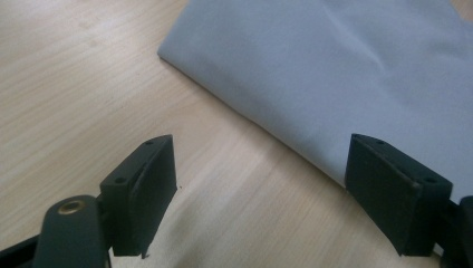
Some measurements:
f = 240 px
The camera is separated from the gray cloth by 14.9 centimeters.
